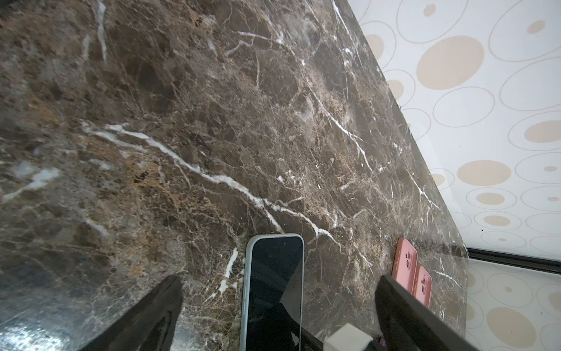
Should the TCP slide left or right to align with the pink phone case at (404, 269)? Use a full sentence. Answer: To line up with the pink phone case at (404, 269), the gripper must shift right.
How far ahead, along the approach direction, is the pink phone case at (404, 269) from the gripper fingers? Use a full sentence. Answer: The approach depth from the fingertips to the pink phone case at (404, 269) is about 0.220 m.
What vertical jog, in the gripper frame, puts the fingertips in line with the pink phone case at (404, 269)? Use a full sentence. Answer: In gripper coordinates, the vertical correction needed to align with the pink phone case at (404, 269) is 0.261 m down.
